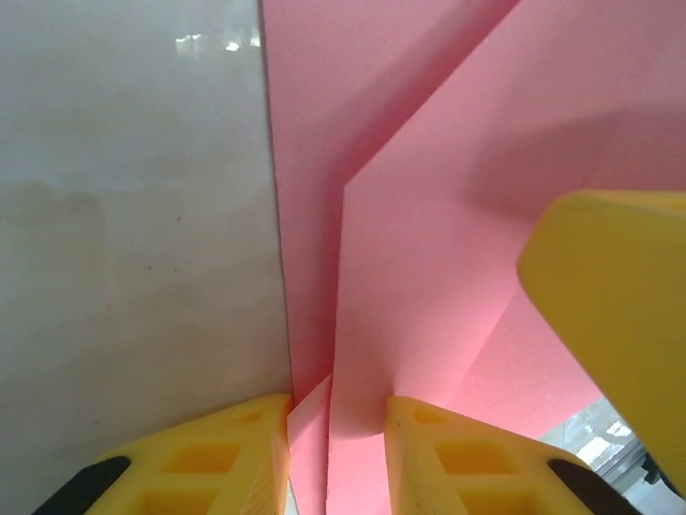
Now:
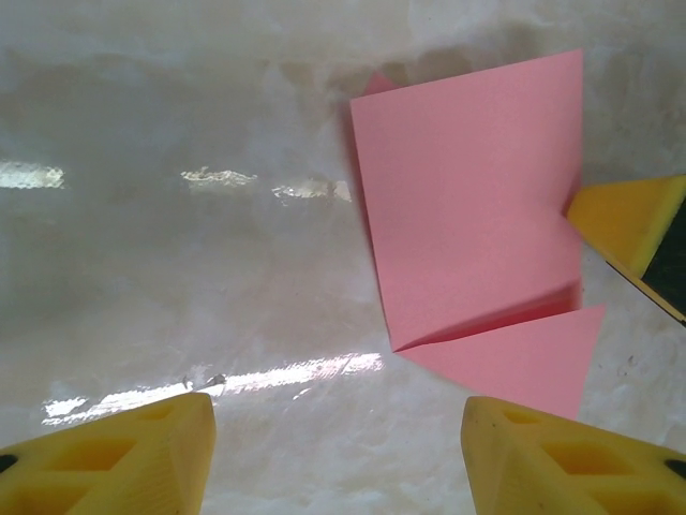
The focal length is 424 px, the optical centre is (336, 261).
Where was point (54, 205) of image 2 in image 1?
out of view
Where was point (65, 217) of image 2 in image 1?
out of view
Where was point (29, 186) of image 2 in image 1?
out of view
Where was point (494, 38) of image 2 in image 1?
out of view
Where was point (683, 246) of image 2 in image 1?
out of view
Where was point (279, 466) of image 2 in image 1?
out of view
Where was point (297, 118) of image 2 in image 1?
out of view
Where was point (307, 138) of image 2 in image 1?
out of view
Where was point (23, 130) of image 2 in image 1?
out of view
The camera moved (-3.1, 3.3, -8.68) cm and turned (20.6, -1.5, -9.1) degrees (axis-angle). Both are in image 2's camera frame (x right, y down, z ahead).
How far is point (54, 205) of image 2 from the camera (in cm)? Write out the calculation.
Match in image 1: out of view, so can't triangulate
Depth by eye ≈ 11.1 cm
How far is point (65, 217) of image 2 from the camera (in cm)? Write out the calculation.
Match in image 1: out of view, so can't triangulate
Depth by eye ≈ 11.3 cm
